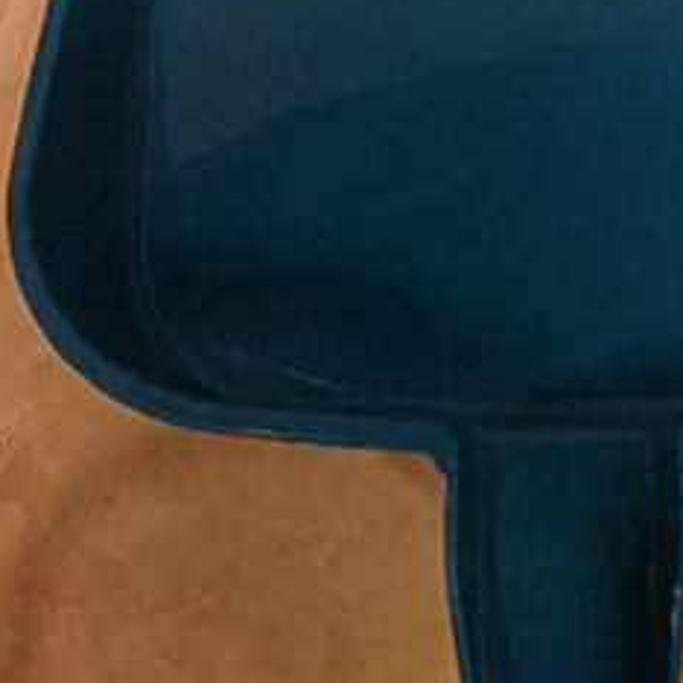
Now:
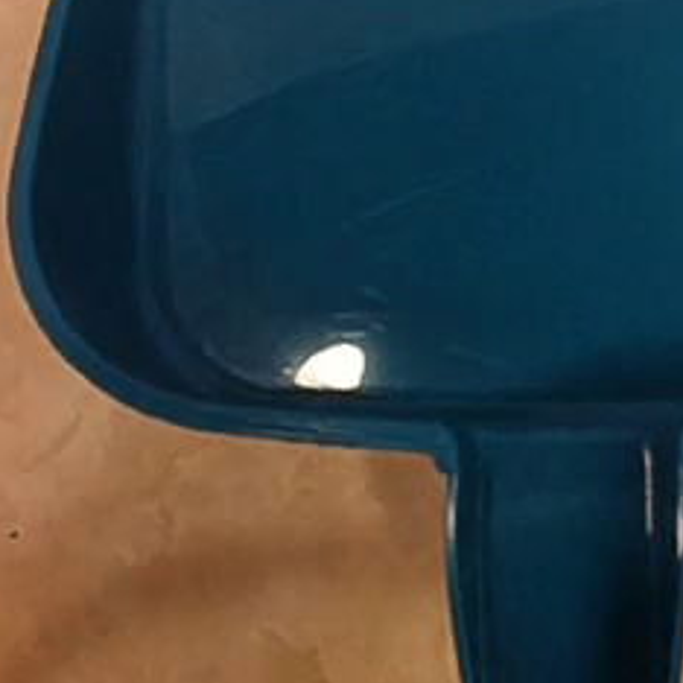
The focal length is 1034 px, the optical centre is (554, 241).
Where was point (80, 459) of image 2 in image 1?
[2, 46]
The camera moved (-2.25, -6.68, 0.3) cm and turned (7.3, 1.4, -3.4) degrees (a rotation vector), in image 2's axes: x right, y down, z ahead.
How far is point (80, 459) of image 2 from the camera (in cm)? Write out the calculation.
Match in image 1: (2, 46)
Lens distortion: too large to triangulate
Estimated depth ≈ 19.0 cm
